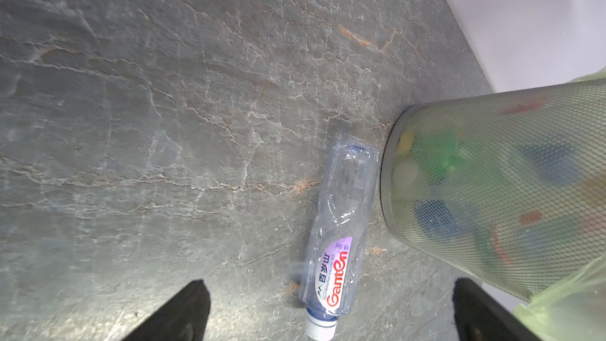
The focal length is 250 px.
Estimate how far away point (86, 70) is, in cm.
14.8
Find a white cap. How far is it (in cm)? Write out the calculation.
Location: (320, 329)
Endpoints: (305, 324), (334, 333)
Size in pixels = √((334 - 305)² + (333 - 324)²) = 30 px
Actual size ≈ 3.0 cm
Depth = focal length × actual size / size in pixels = 250 × 3.0 / 30 = 25.0 cm
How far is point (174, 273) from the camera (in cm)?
18.6
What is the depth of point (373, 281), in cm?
34.8
